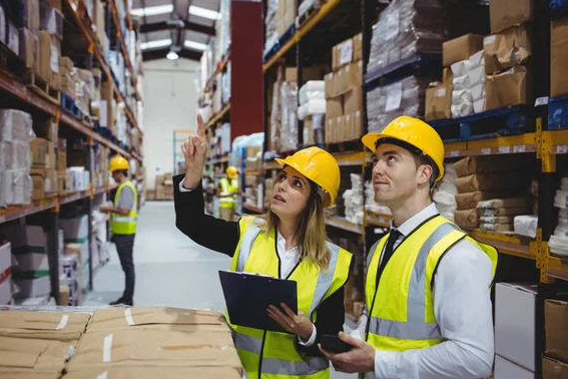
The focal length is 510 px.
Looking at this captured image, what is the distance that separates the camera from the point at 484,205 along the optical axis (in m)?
3.19

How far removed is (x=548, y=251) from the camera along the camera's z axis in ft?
8.65

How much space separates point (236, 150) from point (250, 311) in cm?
931

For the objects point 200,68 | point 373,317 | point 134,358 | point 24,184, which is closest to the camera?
point 134,358

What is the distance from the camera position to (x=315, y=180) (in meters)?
2.31

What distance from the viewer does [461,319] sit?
160 centimetres

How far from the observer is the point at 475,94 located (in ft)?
10.5

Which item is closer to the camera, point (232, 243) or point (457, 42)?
point (232, 243)

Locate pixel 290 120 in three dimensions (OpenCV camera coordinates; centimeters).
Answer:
(8, -92, 686)

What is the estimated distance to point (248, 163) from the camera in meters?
10.1

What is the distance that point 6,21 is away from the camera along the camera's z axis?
315cm

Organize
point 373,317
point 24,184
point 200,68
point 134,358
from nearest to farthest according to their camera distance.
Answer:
point 134,358 < point 373,317 < point 24,184 < point 200,68

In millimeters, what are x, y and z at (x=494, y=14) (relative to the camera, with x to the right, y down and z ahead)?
(1251, -1040, 3031)

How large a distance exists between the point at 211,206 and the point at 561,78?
15972 mm

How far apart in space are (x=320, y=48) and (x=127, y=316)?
613cm

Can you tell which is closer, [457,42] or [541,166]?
[541,166]

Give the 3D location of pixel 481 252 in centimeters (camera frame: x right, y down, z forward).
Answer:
(65, 21, 169)

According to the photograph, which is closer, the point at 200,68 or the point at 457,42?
the point at 457,42

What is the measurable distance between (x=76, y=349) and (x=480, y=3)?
13.1 feet

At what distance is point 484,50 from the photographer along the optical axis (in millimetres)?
3103

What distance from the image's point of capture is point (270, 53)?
7.85 m

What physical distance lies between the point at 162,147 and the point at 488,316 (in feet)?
93.3

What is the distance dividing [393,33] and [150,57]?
26.7 m
